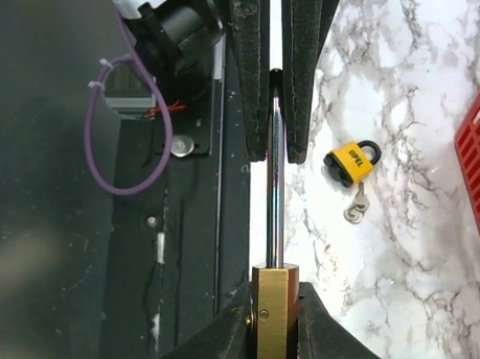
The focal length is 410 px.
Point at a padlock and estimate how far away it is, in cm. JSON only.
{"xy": [349, 164], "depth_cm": 48.3}
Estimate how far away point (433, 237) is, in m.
0.497
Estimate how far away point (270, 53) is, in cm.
9.3
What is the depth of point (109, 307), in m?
0.456
